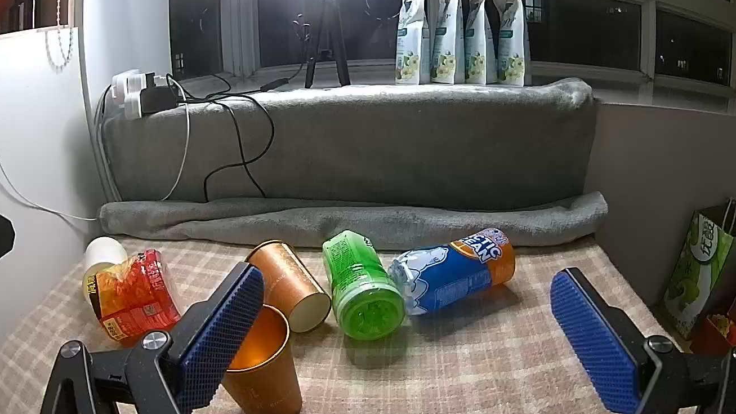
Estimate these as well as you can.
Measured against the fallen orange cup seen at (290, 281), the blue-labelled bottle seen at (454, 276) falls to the right in the image.
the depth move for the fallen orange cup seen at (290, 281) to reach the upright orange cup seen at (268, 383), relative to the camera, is closer
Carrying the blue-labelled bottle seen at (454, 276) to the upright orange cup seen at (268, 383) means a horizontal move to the left in the frame.
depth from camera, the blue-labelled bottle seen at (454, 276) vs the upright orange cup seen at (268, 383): farther
